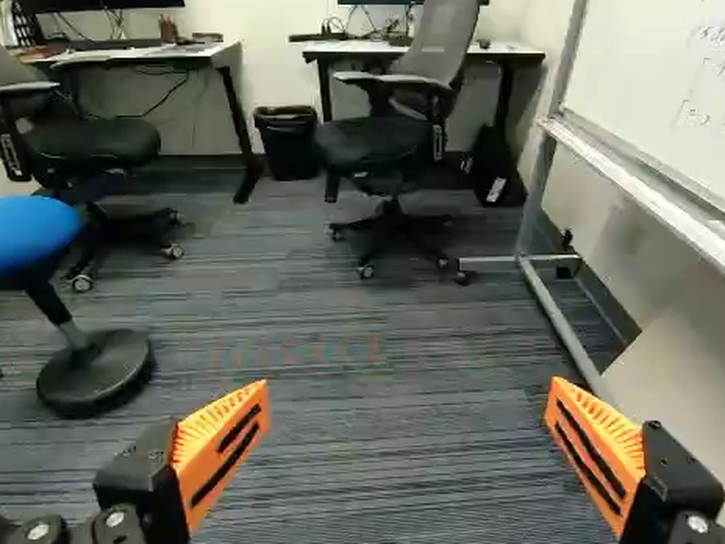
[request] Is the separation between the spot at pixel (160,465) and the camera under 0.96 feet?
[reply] Yes.
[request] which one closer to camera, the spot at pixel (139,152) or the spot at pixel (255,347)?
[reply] spot at pixel (255,347)
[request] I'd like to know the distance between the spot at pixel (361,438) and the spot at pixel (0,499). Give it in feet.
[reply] 3.0
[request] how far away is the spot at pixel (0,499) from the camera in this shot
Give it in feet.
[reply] 3.1
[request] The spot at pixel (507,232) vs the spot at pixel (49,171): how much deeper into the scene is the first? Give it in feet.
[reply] 1.4
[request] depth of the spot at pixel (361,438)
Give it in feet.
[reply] 3.4
